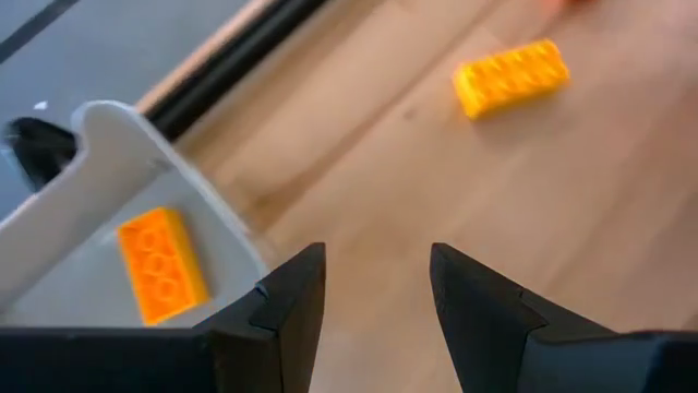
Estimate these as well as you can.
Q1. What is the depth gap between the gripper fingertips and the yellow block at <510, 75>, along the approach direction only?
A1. 5.8 in

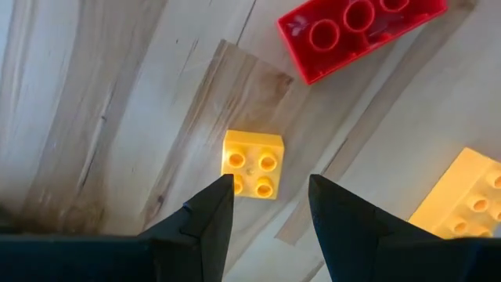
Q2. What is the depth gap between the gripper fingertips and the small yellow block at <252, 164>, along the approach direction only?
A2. 1.1 in

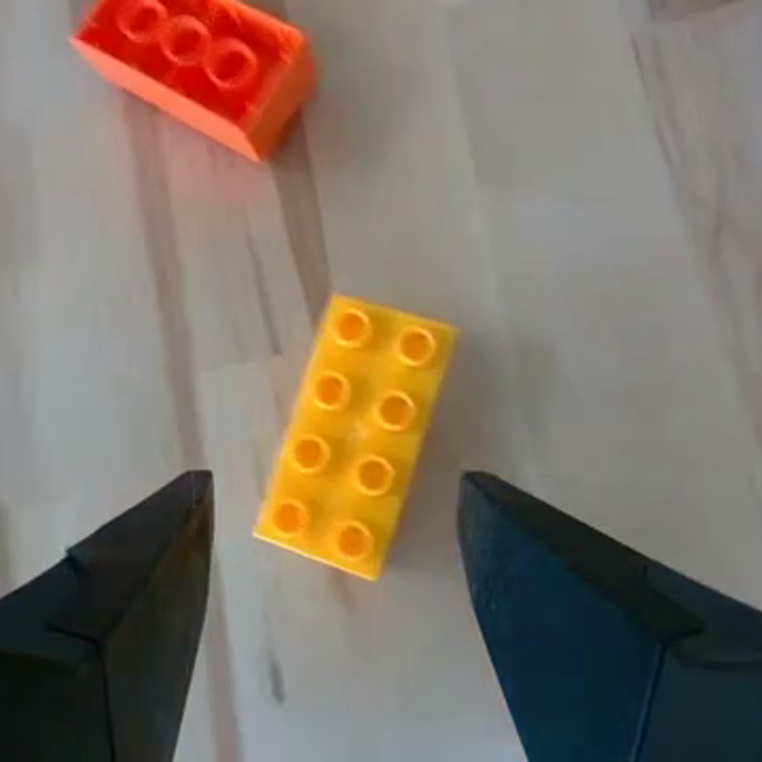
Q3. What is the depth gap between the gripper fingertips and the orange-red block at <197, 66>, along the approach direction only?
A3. 4.5 in

